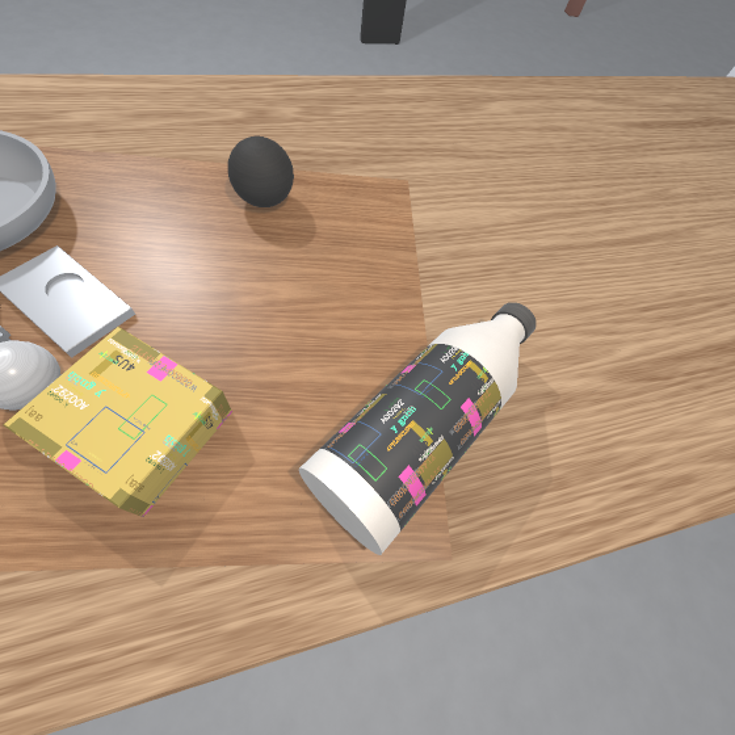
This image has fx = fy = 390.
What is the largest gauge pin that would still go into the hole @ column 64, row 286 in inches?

around 1.0 inches

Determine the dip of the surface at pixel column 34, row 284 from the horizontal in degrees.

around 0 degrees

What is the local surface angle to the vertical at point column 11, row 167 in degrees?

around 50 degrees

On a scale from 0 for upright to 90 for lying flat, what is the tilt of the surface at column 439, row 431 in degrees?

around 67 degrees

